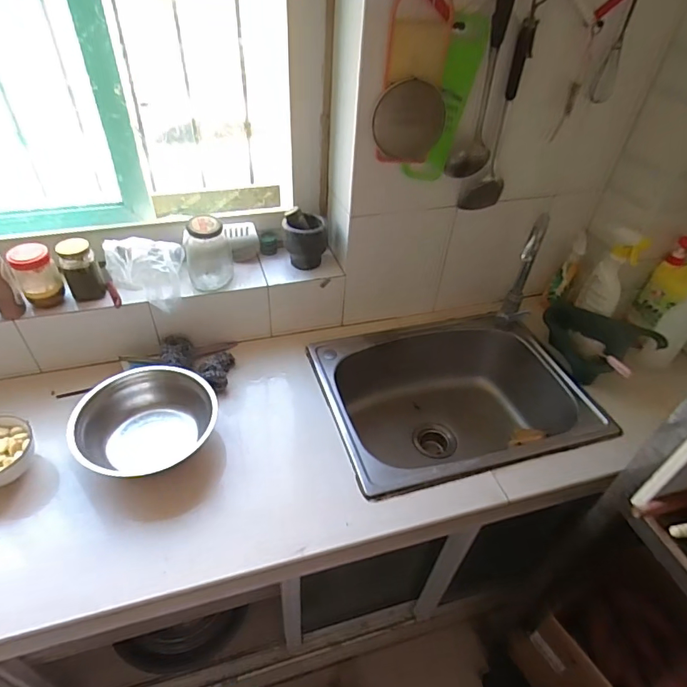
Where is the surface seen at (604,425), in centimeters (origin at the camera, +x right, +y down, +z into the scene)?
(55.4, 17.6, 99.4)

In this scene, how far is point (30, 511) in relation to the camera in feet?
2.633

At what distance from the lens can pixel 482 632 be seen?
1.368 m

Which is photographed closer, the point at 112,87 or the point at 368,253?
the point at 112,87

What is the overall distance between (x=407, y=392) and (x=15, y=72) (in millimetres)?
1132

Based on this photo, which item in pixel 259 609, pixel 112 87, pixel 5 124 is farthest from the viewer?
pixel 259 609

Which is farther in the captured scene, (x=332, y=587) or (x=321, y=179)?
(x=332, y=587)

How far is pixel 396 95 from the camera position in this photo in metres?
0.857

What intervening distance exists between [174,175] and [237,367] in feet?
1.858

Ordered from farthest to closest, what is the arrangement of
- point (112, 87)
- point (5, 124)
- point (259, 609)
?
point (259, 609) > point (5, 124) > point (112, 87)

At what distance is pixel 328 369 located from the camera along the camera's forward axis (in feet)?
3.524

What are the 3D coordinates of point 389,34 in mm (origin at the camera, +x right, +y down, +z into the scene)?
(75, -506, 806)

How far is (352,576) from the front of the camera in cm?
124.5

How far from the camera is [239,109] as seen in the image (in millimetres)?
1217

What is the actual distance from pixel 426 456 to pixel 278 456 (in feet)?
1.522

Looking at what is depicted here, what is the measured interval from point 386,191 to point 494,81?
0.276 meters

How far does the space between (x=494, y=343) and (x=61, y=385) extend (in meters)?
1.036

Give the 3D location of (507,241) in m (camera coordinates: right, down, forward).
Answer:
(0.385, -0.236, 1.124)

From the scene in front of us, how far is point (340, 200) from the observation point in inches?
41.00

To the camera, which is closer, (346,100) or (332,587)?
(346,100)

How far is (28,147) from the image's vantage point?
3.455 ft

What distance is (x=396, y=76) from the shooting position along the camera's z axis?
0.840m

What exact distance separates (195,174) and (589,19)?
0.927 m
